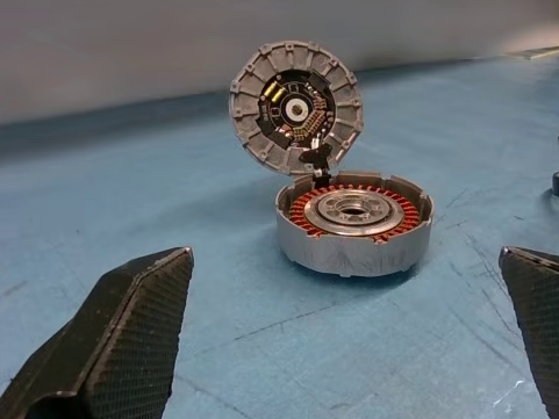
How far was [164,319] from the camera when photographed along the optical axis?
0.286 feet

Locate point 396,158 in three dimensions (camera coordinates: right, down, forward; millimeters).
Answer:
(107, -46, 412)

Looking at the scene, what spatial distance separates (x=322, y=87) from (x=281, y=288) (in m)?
0.141

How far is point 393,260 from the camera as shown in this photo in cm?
23.8

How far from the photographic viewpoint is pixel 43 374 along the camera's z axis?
0.205ft

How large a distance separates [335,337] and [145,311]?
5.84 inches

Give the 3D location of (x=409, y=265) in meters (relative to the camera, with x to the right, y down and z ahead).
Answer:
(0.071, 0.031, 0.246)

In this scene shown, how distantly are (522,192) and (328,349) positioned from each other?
9.15 inches

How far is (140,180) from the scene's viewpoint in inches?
15.27

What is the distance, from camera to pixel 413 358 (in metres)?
0.198

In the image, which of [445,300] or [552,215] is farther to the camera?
[552,215]

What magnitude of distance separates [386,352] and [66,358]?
0.163 meters

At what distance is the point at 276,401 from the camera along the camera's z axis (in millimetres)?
181

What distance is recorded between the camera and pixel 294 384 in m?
0.187

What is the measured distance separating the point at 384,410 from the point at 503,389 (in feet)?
0.175

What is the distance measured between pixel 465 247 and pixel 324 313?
110 mm

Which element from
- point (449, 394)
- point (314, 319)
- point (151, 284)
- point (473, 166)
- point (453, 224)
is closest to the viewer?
point (151, 284)

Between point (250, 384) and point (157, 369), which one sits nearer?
point (157, 369)

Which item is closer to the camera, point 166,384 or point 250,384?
point 166,384

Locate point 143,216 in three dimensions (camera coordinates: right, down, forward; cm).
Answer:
(-9.6, 0.6, 33.0)

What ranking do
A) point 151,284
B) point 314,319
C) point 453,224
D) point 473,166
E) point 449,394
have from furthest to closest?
point 473,166, point 453,224, point 314,319, point 449,394, point 151,284

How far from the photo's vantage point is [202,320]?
22.5cm

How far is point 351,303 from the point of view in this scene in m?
0.233
